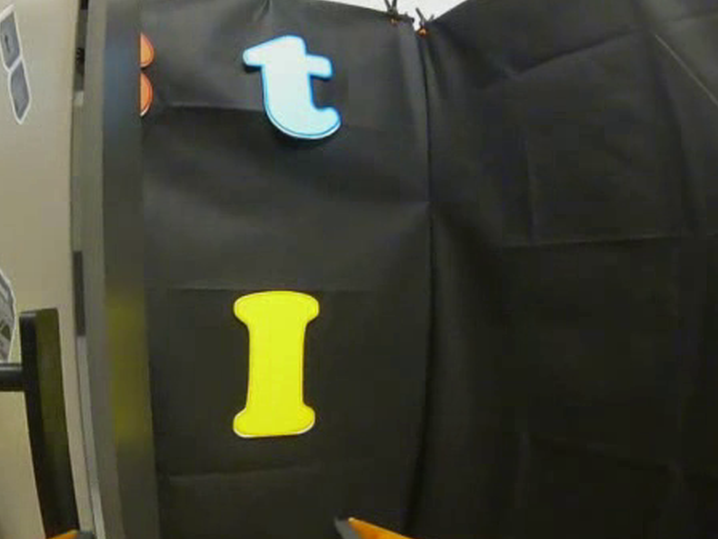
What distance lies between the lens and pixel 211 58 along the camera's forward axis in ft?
3.297

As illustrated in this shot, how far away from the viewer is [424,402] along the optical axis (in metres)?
1.132

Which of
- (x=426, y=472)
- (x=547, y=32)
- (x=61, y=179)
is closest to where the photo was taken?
(x=61, y=179)

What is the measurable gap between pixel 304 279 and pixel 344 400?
0.987 ft

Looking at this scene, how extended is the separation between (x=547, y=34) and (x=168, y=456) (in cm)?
120.5

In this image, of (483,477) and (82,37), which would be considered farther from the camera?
(483,477)

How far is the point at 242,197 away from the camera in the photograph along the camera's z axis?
996 millimetres

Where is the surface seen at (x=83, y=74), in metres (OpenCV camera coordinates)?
(-0.199, -0.179, 0.331)

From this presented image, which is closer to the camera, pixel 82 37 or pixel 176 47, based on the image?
pixel 82 37

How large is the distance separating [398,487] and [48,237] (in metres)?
1.061

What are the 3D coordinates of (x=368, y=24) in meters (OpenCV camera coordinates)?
(0.072, -0.718, 1.218)

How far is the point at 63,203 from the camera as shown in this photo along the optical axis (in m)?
0.294

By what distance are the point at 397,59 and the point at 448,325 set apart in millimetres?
743

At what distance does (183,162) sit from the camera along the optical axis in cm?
94.7

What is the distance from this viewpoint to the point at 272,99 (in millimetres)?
1040

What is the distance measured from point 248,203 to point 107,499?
30.42 inches

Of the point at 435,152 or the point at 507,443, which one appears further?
the point at 435,152

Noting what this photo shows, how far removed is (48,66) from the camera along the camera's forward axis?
0.818ft

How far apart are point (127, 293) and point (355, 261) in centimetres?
68.8

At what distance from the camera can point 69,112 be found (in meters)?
0.313

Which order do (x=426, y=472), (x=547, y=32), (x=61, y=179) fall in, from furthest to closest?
(x=426, y=472) → (x=547, y=32) → (x=61, y=179)

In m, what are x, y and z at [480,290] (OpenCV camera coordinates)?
(0.252, 0.044, 1.036)

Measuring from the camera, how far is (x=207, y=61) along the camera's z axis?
99.9cm
